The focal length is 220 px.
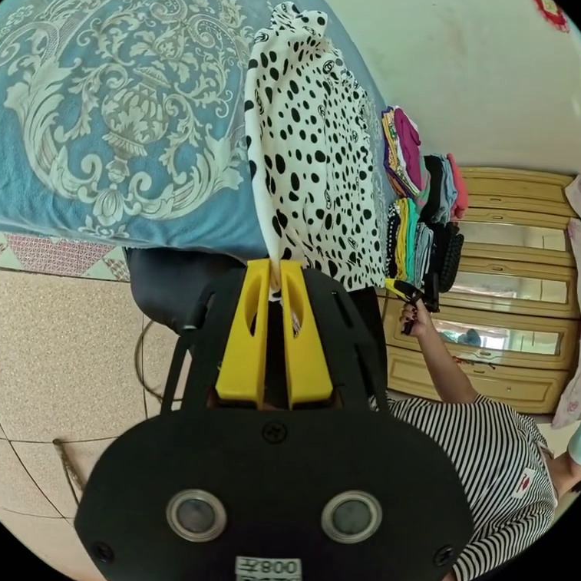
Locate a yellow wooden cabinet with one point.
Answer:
(509,325)

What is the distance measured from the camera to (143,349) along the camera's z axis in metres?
0.839

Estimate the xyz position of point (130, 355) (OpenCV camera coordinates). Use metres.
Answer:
(-0.716, 0.315, 0.791)

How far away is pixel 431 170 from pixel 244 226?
6.085ft

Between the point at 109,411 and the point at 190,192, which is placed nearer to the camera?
the point at 190,192

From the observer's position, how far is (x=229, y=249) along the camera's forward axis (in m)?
0.355

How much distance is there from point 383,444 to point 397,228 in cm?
133.8

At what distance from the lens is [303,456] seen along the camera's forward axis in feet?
0.153

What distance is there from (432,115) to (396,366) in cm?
240.7

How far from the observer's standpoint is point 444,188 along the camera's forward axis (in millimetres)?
1358

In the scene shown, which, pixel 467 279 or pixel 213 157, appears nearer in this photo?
pixel 213 157

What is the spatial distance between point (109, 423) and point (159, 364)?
42.0 cm

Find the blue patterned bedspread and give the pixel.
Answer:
(95, 95)

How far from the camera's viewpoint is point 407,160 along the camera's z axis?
1017mm

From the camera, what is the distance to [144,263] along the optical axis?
1.219 ft

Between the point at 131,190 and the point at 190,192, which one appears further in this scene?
the point at 190,192

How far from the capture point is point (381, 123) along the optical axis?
1.035 metres

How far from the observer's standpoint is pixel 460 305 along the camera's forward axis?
1.762 metres

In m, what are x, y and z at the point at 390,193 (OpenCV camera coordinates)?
(0.646, -0.597, 1.209)
